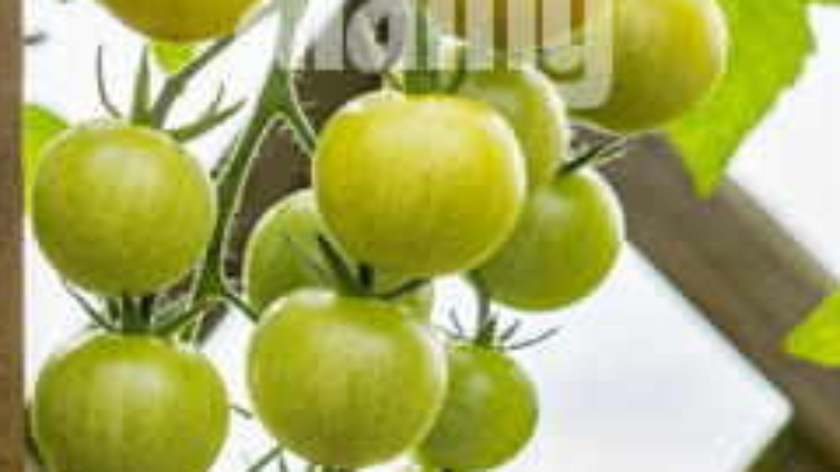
the yellow-green tomato located at (418, 183) or the serrated green leaf located at (747, 50) nearer to camera
Answer:
yellow-green tomato
From the camera, how far is the cluster of tomatoes? Answer in metres. Round it.
Answer:
0.38
Measure the width of the yellow-green tomato located at (418, 183) from the image. Answer in metres. Round it.
Answer:
0.03
